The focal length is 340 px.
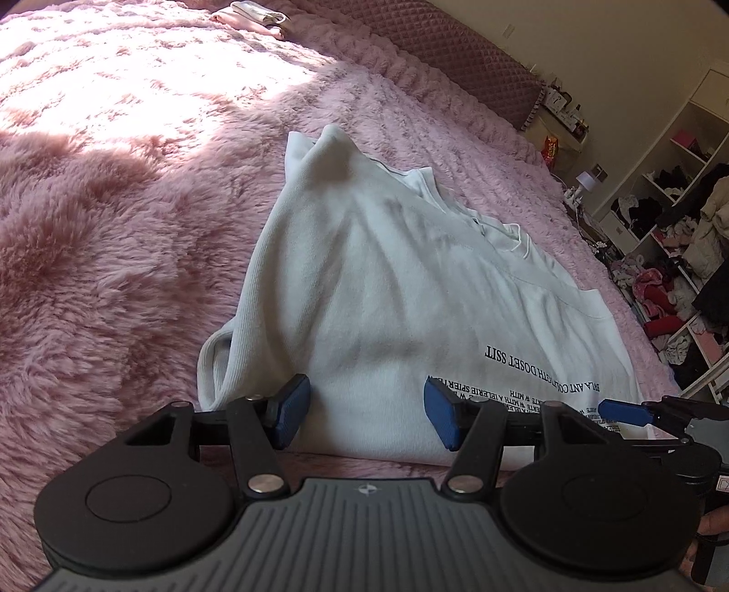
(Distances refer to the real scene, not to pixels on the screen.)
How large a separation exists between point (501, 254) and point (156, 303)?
1.212ft

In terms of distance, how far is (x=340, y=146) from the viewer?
286 millimetres

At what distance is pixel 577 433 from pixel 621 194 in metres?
3.08

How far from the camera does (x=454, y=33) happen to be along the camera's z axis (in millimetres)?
1426

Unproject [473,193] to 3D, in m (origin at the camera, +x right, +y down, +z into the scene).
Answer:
(0.178, -0.180, 0.532)

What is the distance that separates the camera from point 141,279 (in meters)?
0.14

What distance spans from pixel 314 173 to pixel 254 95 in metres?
0.23

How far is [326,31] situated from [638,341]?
157.4 cm

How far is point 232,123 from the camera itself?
27.2 cm

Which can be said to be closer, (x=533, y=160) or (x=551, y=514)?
(x=551, y=514)

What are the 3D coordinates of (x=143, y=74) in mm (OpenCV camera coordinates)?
(-254, -258, 260)

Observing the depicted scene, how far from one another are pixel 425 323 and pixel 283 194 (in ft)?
0.39

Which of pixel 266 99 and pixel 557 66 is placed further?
pixel 557 66

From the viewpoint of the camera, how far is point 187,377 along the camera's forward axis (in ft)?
0.41

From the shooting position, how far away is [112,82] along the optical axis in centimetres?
22.2

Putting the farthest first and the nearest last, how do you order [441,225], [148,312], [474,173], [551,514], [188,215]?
1. [474,173]
2. [441,225]
3. [188,215]
4. [148,312]
5. [551,514]

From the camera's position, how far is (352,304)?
0.619ft

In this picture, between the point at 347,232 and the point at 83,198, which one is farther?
the point at 347,232

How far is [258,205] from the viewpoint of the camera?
0.713ft

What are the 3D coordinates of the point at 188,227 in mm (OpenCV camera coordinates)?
(-101, -42, 172)

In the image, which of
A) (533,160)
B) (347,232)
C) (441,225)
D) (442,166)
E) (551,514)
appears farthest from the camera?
(533,160)

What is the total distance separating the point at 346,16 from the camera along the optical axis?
1.34 meters

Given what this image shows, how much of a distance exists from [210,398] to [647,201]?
3149mm
